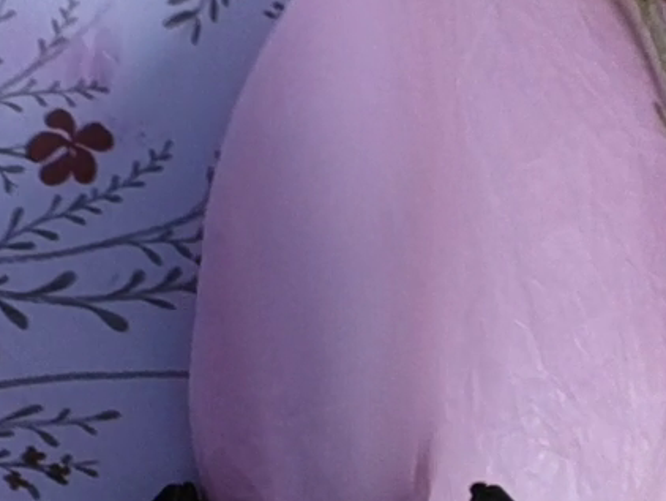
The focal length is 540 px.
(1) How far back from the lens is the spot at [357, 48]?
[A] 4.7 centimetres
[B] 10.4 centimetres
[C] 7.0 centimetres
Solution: [B] 10.4 centimetres
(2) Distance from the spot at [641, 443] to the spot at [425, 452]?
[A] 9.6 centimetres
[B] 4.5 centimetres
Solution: [A] 9.6 centimetres
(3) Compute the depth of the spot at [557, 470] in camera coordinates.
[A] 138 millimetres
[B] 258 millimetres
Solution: [A] 138 millimetres
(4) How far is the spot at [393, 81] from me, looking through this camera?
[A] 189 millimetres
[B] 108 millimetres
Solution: [B] 108 millimetres
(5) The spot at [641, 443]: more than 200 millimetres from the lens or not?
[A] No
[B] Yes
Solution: [A] No
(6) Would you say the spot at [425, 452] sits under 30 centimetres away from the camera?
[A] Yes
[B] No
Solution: [A] Yes
